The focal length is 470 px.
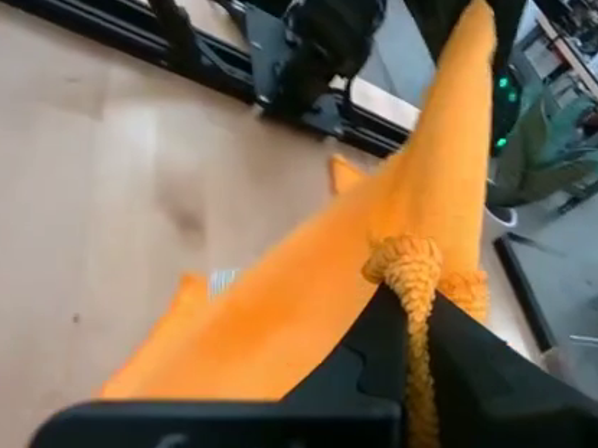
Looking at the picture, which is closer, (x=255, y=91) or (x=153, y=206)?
(x=153, y=206)

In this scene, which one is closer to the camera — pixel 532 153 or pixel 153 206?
pixel 153 206

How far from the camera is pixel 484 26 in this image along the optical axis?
0.528 ft

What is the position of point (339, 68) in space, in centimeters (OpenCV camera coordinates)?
(4.6, -17.3, 51.9)

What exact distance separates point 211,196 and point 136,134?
0.087 metres

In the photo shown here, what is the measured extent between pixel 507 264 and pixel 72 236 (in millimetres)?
602

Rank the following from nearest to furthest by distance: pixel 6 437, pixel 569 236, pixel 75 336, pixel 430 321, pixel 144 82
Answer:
pixel 430 321 < pixel 6 437 < pixel 75 336 < pixel 144 82 < pixel 569 236

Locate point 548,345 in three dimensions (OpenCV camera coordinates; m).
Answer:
(0.351, 0.171, 0.615)

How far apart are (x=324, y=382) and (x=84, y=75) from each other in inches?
18.58

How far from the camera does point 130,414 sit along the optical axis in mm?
35

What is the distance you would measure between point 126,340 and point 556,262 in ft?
9.599

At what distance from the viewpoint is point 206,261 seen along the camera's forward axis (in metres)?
0.408

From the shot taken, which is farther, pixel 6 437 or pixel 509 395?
pixel 6 437

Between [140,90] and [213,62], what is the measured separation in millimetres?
97

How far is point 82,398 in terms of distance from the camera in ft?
0.977

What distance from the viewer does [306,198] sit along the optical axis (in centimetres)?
53.7

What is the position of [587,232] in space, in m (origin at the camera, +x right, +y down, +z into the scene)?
(2.073, 0.061, 3.118)

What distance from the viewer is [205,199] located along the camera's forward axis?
1.476ft

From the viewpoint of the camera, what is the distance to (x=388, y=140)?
700 millimetres

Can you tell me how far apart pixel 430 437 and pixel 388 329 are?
0.019 metres

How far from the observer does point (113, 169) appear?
0.413 metres

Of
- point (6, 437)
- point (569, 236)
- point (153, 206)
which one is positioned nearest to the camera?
point (6, 437)

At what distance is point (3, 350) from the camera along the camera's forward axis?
292 mm
